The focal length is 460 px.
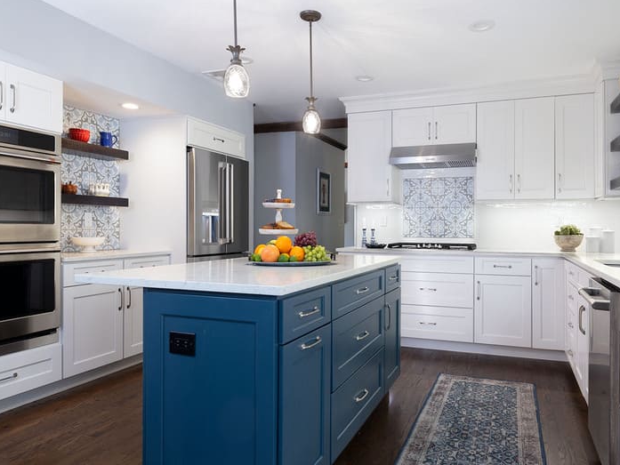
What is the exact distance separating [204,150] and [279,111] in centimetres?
147

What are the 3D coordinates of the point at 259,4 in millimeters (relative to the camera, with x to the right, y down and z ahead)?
(-305, -1432, 2883)

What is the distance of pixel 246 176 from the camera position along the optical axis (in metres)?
5.13

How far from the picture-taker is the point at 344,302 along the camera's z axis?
7.07ft

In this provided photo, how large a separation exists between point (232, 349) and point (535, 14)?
2805 millimetres

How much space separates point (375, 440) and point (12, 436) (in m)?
1.99

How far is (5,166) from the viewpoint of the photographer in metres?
3.02

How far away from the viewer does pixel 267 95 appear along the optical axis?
16.1 feet

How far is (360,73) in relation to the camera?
4.11 meters

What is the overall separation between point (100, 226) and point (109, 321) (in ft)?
3.50

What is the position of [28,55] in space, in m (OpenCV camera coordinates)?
(-1.72, -1.10, 3.04)

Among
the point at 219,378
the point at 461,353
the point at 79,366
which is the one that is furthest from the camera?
the point at 461,353

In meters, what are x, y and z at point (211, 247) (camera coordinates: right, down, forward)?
(-0.93, 0.14, 4.58)

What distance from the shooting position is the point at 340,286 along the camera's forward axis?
211 centimetres

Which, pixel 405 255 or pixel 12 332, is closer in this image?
pixel 12 332

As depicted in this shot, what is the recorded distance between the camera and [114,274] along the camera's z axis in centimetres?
188

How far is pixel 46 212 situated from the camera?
326 centimetres

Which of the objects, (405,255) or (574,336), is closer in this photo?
(574,336)

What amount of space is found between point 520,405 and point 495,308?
4.06 feet

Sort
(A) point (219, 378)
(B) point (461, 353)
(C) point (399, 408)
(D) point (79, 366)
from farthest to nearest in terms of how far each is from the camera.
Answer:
(B) point (461, 353)
(D) point (79, 366)
(C) point (399, 408)
(A) point (219, 378)

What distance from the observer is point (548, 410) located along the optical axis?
8.97 ft

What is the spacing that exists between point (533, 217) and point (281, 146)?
3405 millimetres

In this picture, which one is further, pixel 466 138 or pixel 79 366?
pixel 466 138
